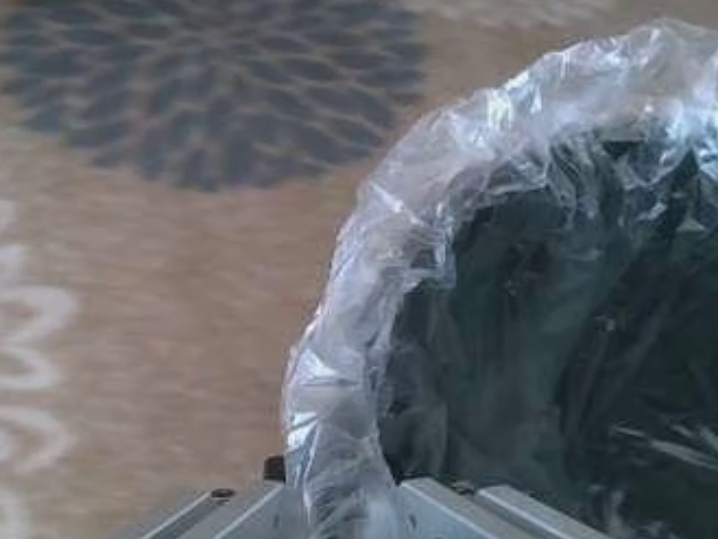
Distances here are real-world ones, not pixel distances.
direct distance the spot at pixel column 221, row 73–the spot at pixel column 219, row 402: 32.2 centimeters
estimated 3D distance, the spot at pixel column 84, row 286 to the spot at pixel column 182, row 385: 10.1 centimeters
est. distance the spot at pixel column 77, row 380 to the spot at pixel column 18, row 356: 4.2 centimeters
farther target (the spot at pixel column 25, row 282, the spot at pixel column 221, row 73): The spot at pixel column 221, row 73
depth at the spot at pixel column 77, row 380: 51.6 centimeters
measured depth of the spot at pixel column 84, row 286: 56.1 centimeters
